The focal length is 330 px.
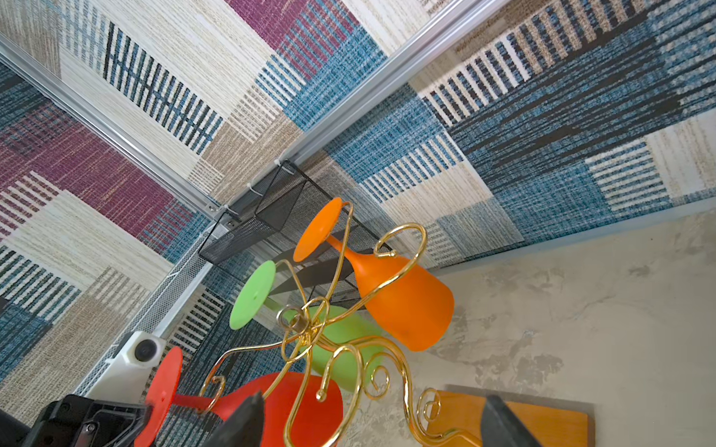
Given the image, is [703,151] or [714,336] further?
[703,151]

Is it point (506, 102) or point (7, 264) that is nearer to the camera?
point (506, 102)

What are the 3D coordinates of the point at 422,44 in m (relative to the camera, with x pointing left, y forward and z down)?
(-0.071, 0.362, -0.183)

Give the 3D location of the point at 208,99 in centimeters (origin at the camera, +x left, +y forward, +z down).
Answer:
(27.5, 63.0, -21.5)

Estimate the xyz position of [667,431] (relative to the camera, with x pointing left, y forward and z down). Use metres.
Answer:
(-0.307, 0.312, 0.193)

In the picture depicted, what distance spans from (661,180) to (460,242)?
12.84 inches

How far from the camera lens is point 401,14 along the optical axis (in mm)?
419

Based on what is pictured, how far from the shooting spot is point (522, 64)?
41.4 cm

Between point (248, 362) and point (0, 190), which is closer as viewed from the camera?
point (0, 190)

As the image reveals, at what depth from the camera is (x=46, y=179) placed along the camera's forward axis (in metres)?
0.717

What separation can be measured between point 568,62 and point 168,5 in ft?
1.849

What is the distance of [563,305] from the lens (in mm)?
466

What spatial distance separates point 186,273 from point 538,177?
76.5cm

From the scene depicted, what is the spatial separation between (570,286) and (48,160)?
1019mm

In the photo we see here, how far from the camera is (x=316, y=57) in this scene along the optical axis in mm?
498

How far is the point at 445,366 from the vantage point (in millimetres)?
551

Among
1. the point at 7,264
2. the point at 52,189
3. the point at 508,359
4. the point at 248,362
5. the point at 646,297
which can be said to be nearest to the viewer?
the point at 646,297

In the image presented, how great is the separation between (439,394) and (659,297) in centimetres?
31.2

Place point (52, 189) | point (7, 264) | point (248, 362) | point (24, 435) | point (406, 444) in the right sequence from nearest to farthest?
1. point (24, 435)
2. point (406, 444)
3. point (7, 264)
4. point (52, 189)
5. point (248, 362)

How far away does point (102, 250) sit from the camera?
745mm

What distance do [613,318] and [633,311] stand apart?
0.023 m

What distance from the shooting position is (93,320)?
27.70 inches

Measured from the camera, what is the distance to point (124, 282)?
2.477 feet
